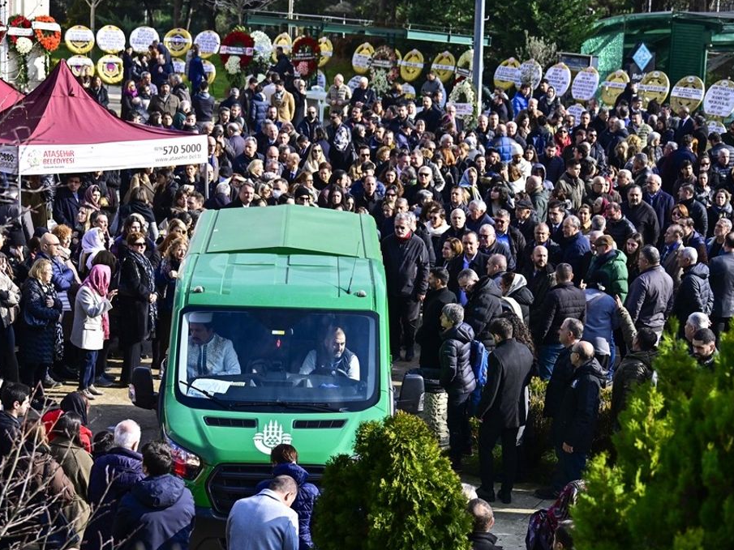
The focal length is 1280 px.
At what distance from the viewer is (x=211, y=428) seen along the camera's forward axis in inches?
366

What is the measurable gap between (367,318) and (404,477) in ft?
13.4

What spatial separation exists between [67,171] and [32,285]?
278 centimetres

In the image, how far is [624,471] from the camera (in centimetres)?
389

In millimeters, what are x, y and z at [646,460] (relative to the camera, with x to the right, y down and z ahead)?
(828, 551, 3809)

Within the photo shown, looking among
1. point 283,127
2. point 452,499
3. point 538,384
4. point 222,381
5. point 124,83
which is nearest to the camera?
point 452,499

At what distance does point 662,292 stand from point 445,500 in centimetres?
799

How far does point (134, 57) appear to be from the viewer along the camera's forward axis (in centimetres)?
2992

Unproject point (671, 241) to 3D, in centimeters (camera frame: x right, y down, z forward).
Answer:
(343, -37, 1445)

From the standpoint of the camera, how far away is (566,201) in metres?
16.7

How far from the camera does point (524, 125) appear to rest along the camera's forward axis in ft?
75.4

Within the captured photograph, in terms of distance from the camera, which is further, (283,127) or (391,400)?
(283,127)

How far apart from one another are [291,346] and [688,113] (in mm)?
17537

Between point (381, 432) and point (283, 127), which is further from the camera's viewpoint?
point (283, 127)

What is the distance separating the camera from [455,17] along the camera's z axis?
38.7m

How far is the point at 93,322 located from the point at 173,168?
5544 millimetres

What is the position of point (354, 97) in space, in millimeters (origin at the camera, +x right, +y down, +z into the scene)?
(-275, -3759, 27008)

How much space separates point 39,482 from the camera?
23.4 ft

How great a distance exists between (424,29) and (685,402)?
3515cm

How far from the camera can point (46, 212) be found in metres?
16.8

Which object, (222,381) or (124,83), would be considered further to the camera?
(124,83)

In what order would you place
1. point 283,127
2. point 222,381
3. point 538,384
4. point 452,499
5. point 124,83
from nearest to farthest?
point 452,499
point 222,381
point 538,384
point 283,127
point 124,83

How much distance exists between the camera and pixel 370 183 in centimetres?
1700
